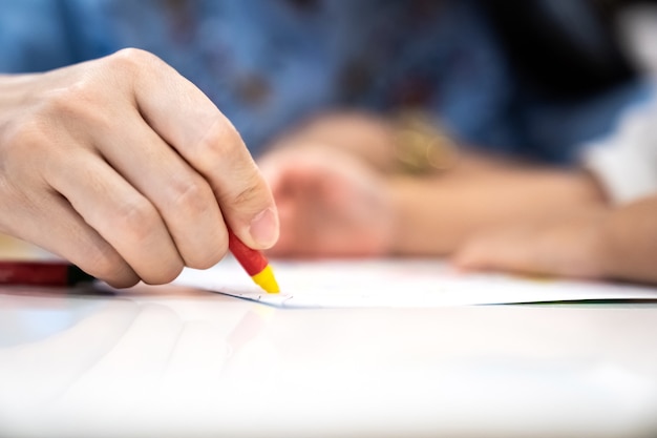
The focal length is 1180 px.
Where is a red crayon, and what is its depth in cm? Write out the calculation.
Pixel: (253, 264)
Opposite edges: (228, 231), (277, 292)
Span in the image = √((277 − 228)² + (292 − 231)²) = 78 px
Real span ≈ 2.7 cm
Distance = focal length × real span / span in the image = 1180 × 2.7 / 78 = 40.8 cm
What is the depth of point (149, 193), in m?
0.389
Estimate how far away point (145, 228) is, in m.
0.389
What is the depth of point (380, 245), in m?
0.599
